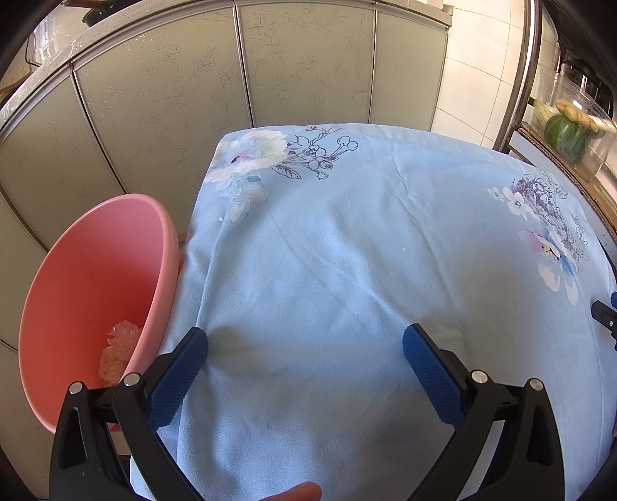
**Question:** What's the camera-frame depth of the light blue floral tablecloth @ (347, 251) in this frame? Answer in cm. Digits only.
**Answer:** 14.3

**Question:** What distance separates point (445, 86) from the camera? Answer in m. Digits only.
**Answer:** 0.636

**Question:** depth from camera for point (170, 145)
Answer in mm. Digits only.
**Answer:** 474

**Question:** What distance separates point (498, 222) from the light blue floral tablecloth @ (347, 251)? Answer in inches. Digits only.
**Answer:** 5.9

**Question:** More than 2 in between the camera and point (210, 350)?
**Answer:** Yes

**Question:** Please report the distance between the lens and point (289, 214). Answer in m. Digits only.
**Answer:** 0.162

